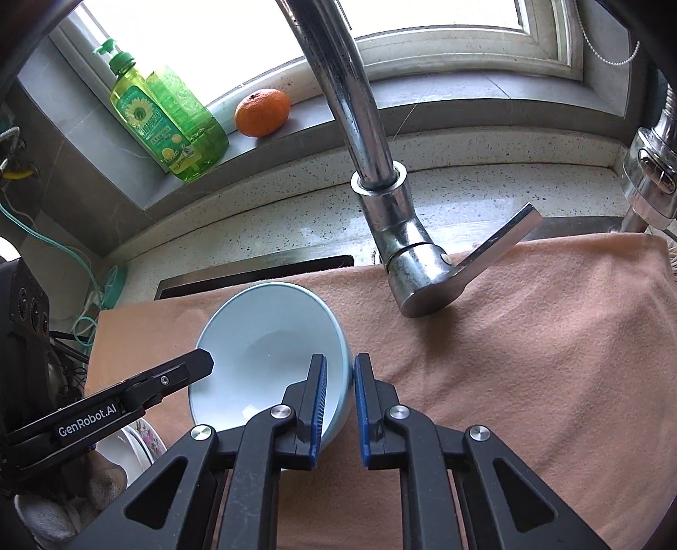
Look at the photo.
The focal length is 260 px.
What's the range from the camera to pixel (429, 163) in cm?
Answer:
26.8
Using depth, how far is pixel (521, 283) from pixel (429, 163) in cm?
Answer:
18.9
the depth at pixel (521, 283) in cm?
Answer:
15.0
